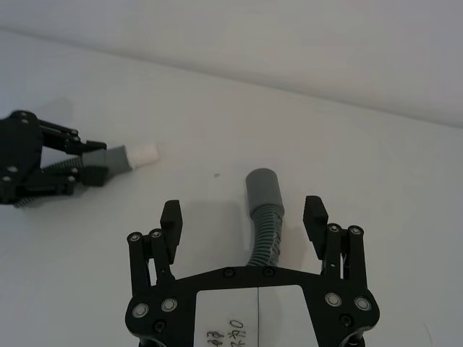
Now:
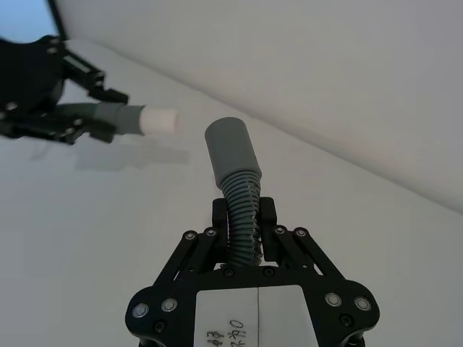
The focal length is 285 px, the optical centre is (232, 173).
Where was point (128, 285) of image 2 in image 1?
[77, 255]
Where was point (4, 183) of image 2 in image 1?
out of view
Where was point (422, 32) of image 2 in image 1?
out of view
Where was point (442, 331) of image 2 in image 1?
[396, 214]
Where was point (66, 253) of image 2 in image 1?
out of view
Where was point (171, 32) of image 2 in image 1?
out of view
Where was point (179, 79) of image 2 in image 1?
[95, 46]
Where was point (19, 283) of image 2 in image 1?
out of view
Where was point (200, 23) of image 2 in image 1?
out of view
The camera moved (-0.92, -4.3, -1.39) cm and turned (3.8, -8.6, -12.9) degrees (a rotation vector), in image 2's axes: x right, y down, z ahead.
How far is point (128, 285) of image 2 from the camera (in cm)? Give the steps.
In image 1: (77, 255)
Lens distortion: small
With the camera's turn undone = (77, 255) rotated by (-3.8, 8.6, 12.9) degrees = (111, 239)
Shift in y = 239 − 285 = -46 px
Pixels from centre = 239 − 173 = 66 px
Depth = (focal length × move down − pixels from centre × move ahead) / shift = (285 × (-4.3) − 66 × (-1.39)) / (-46) = (-1225.5 − (-91.74)) / (-46) = -1133.76 / (-46) = 24.6 cm
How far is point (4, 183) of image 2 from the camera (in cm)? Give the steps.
In image 1: out of view, so can't triangulate
Depth ≈ 31.9 cm
